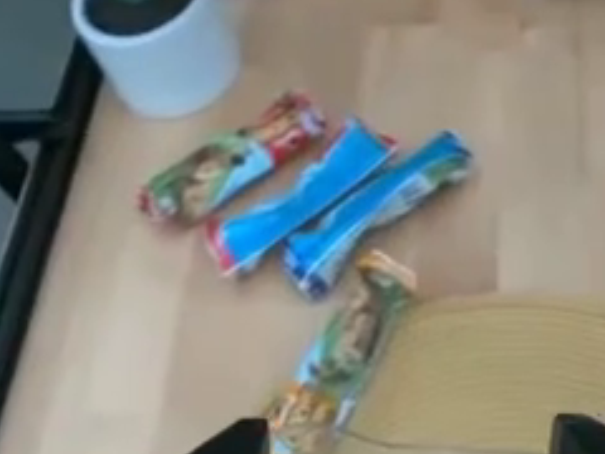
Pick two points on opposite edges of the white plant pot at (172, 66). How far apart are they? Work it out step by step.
Physical size: about 9.1 cm
Edges: (99, 62), (225, 5)
Size in pixels = sqrt((225 - 99)^2 + (62 - 5)^2) = 138 px
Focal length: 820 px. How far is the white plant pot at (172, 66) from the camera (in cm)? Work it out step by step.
Distance from the camera = focal length * physical size / size in pixels = 820 * 9.1 / 138 = 54.1 cm
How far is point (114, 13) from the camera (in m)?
0.53
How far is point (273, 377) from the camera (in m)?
0.47
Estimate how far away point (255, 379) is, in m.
0.47
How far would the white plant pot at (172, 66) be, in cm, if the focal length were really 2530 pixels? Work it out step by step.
Distance from the camera = focal length * physical size / size in pixels = 2530 * 9.1 / 138 = 166.8 cm
